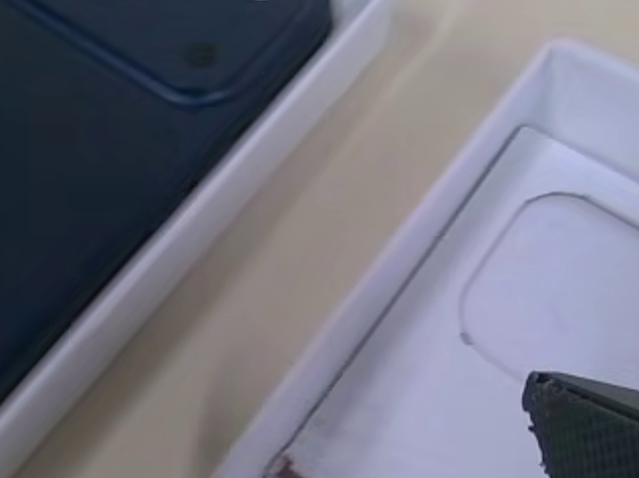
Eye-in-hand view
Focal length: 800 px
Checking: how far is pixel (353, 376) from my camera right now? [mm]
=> Pixel (353, 376) has a depth from the camera of 158 millimeters.
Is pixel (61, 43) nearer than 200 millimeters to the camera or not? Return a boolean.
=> true
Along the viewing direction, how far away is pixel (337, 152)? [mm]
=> The z-distance from the camera to pixel (337, 152) is 183 millimeters.
